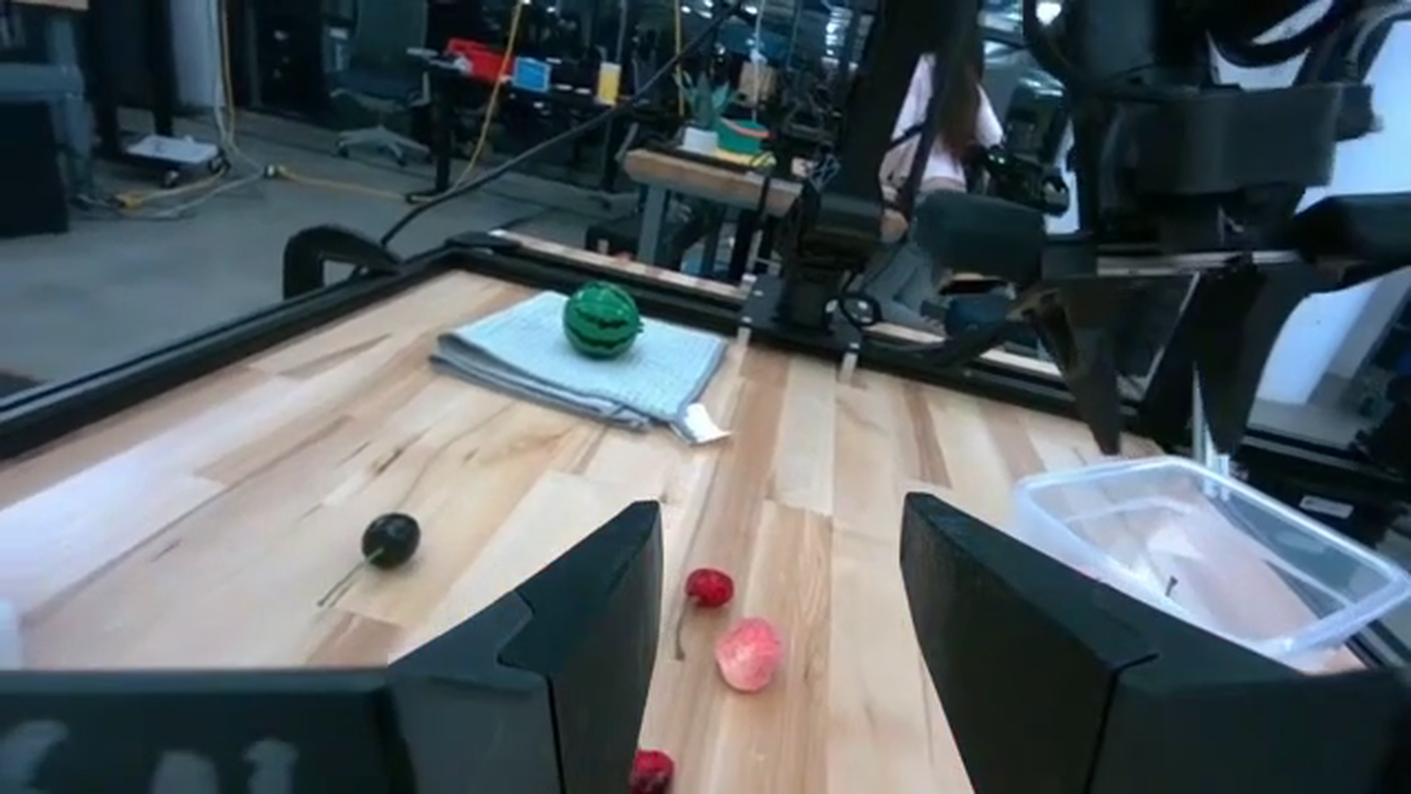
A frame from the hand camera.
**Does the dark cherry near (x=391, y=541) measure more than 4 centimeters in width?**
no

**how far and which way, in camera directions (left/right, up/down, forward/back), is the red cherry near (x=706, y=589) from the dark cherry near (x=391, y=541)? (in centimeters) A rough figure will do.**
right 14, down 3, forward 2

